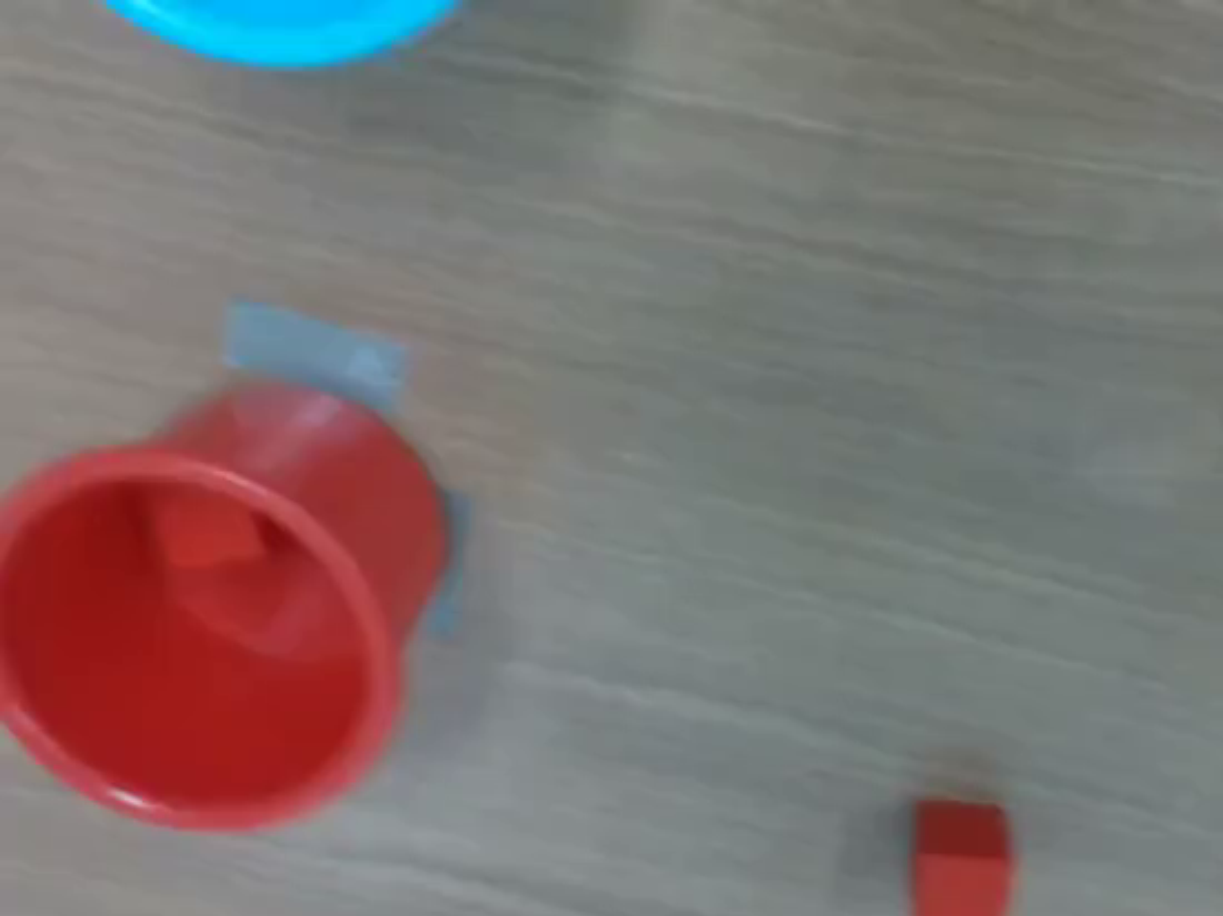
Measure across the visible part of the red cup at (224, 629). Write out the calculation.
True span ≈ 10.5 cm
Edge pixels: (224, 392), (224, 828)
Span in pixels = 828 - 392 = 436 px
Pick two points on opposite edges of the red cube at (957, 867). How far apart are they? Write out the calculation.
True span ≈ 2.6 cm
Edge pixels: (915, 865), (1012, 870)
Span in pixels = √((1012 - 915)² + (870 - 865)²) = 97 px
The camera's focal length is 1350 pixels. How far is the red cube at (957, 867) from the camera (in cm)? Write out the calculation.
Depth = focal length × true span / span in pixels = 1350 × 2.6 / 97 = 36.2 cm
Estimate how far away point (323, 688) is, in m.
0.359
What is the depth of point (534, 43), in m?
0.305
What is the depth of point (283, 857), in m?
0.411
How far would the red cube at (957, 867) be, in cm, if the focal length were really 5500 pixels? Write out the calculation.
Depth = focal length × true span / span in pixels = 5500 × 2.6 / 97 = 147.4 cm
